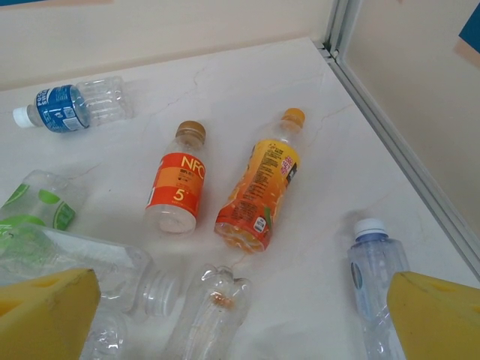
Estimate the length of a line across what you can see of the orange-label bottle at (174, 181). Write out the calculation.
Actual size ~ 5.4 cm
Edge pixels: (155, 178), (202, 187)
Size in the image = sqrt((202 - 155)**2 + (187 - 178)**2) = 48 px
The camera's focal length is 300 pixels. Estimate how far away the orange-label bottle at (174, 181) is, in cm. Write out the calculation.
Distance from the camera = focal length * actual size / size in the image = 300 * 5.4 / 48 = 33.8 cm
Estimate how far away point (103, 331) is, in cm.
25.3
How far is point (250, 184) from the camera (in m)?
0.328
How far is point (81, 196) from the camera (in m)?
0.386
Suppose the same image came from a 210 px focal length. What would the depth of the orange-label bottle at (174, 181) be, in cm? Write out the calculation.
Distance from the camera = focal length * actual size / size in the image = 210 * 5.4 / 48 = 23.6 cm
